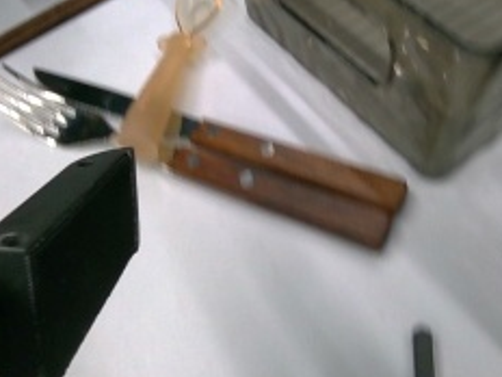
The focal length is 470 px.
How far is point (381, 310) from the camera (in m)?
0.17
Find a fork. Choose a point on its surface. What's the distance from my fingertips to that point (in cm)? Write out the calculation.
Where the fingertips would meet: pixel (316, 163), depth ≈ 11.2 cm
Fork: pixel (63, 122), depth ≈ 23.4 cm
Ahead = object depth - fingertip depth = 23.4 - 11.2 = 12.2 cm
Right of the fingertips ≈ -11.6 cm
Down from the fingertips ≈ -1.3 cm
Straight-line distance = √(ahead² + right² + down²) = √(12.2² + (-11.6)² + (-1.3)²) = 16.9 cm
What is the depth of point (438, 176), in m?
0.20
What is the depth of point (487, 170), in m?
0.20
